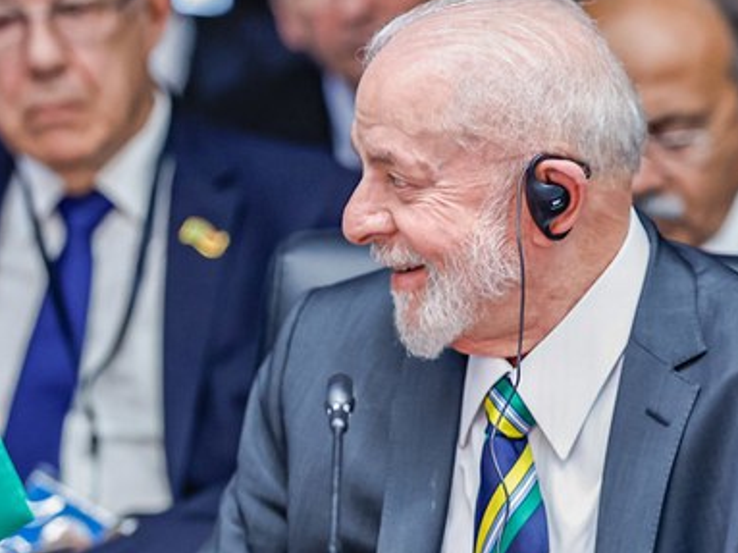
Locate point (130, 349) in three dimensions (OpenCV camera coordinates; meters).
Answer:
(-0.45, 0.14, 8.55)

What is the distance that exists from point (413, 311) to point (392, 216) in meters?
0.11

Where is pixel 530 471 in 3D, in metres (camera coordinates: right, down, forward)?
(0.18, 0.22, 5.05)

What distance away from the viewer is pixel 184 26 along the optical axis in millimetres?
9040

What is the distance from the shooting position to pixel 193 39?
29.7 feet

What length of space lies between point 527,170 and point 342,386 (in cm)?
94

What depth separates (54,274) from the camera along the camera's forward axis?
8.73 metres

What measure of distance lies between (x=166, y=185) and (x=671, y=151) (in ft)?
3.39

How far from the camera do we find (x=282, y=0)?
9008 millimetres

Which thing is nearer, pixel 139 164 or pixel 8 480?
pixel 8 480

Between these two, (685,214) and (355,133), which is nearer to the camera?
(355,133)

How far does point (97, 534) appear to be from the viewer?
790 centimetres

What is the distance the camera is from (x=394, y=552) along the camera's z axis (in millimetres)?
5101

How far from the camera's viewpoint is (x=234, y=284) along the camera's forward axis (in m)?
8.43

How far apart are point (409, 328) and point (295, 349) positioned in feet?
1.68

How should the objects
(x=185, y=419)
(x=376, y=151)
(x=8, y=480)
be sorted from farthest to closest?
(x=185, y=419), (x=376, y=151), (x=8, y=480)

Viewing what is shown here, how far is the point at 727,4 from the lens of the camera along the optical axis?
8.55 metres

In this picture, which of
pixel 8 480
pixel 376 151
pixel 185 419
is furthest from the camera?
pixel 185 419

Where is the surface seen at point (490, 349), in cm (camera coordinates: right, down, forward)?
(14, 9, 524)

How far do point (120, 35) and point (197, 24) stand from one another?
18cm

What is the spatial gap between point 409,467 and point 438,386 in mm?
152

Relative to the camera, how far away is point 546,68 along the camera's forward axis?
506cm

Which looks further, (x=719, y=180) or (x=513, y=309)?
(x=719, y=180)
